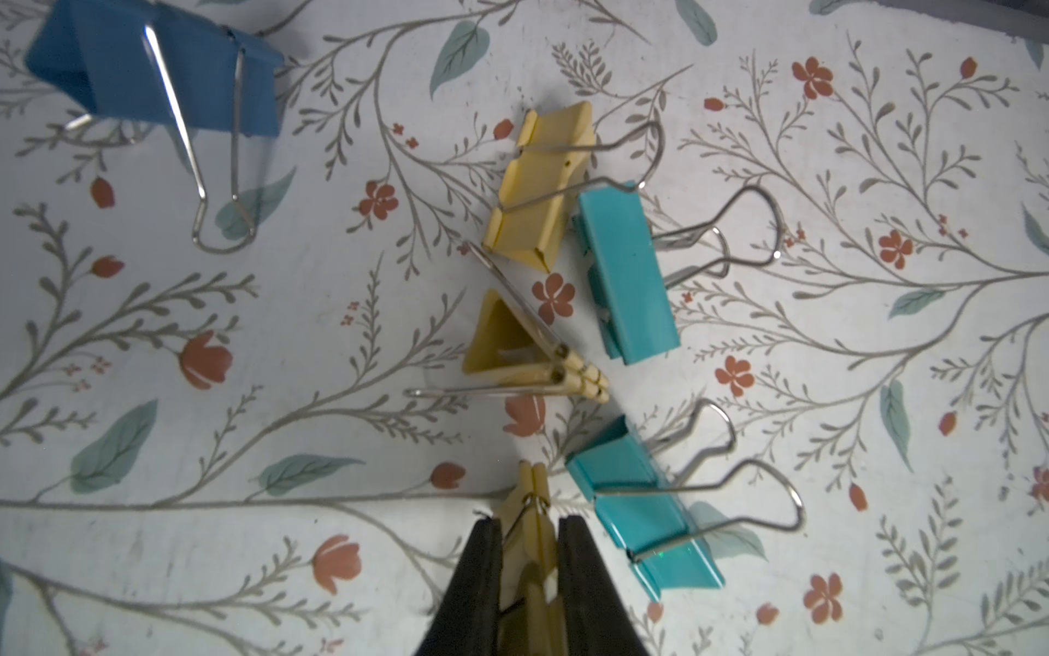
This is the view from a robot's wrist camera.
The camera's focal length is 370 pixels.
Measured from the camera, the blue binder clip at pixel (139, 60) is 8.7 centimetres away.
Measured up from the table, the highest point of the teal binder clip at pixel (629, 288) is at 2.7 centimetres.
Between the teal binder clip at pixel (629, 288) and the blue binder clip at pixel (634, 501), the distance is 6.3 centimetres.
